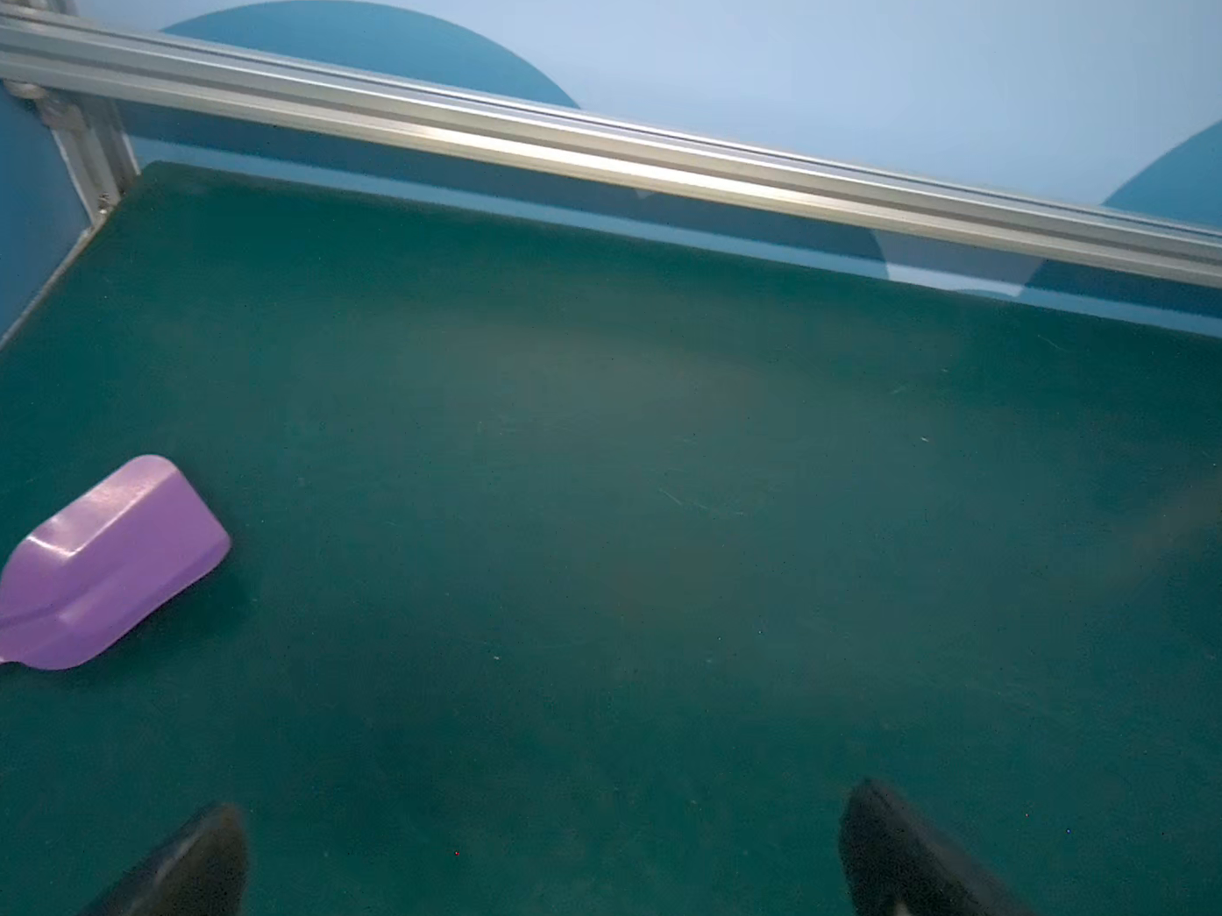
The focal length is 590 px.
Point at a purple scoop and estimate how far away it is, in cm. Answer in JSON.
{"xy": [137, 540], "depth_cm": 25.6}
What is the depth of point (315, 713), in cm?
24.8
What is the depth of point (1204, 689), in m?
0.320
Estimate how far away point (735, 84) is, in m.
0.427
